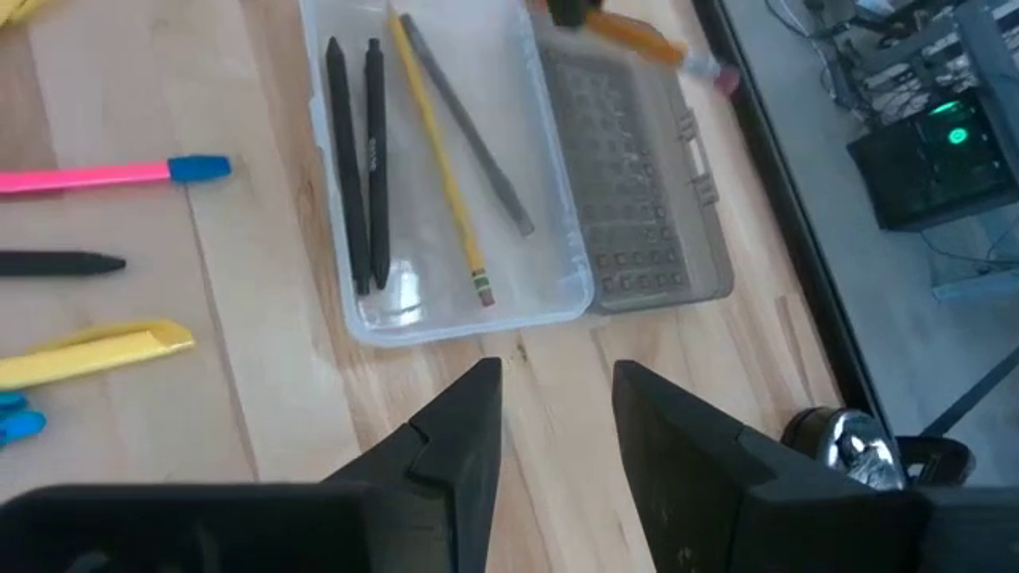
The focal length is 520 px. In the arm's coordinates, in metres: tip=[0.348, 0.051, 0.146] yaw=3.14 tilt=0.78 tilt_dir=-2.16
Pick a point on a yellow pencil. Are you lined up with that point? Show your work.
Yellow pencil: at (438, 159)
Where the gripper would land if lowered vertically: (368, 405)
Gap right in the image ~ 0.029 m
Gap up in the image ~ 0.137 m
Image right, in the arm's axes = (cos(yaw), sin(yaw)) = (cos(3.14), sin(3.14)) = (-1.000, 0.002)
Image up, in the arm's axes = (-sin(yaw), cos(yaw)) = (-0.002, -1.000)
Move = gap right * image right + gap up * image up = 0.029 * (-1.000, 0.002) + 0.137 * (-0.002, -1.000) = (-0.029, -0.137) m
New position = tip + move = (0.348, 0.051) + (-0.029, -0.137) = (0.319, -0.086) m
Length of the move = sqrt((-0.029)**2 + (-0.137)**2) = 0.140 m
Lined up (within 0.02 m)? 0.140 >= 0.02, so no
